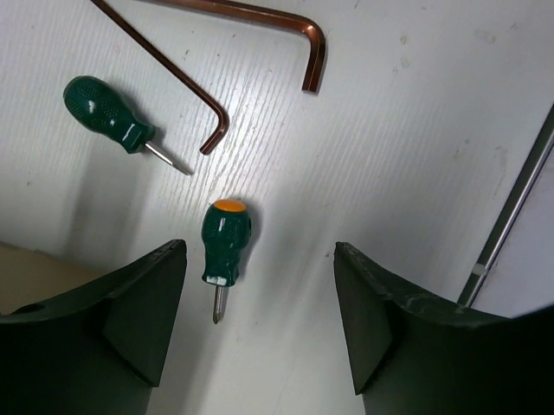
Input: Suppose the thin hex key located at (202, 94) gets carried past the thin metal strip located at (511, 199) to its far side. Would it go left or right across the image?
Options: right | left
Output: right
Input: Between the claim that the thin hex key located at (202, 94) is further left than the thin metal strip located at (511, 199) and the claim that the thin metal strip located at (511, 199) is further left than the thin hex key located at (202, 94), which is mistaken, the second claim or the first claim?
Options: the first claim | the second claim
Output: the second claim
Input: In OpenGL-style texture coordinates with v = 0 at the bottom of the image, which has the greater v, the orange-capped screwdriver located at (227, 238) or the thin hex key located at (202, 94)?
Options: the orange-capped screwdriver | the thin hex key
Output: the thin hex key
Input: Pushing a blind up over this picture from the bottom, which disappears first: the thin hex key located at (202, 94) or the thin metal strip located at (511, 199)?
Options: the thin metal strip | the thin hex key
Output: the thin metal strip
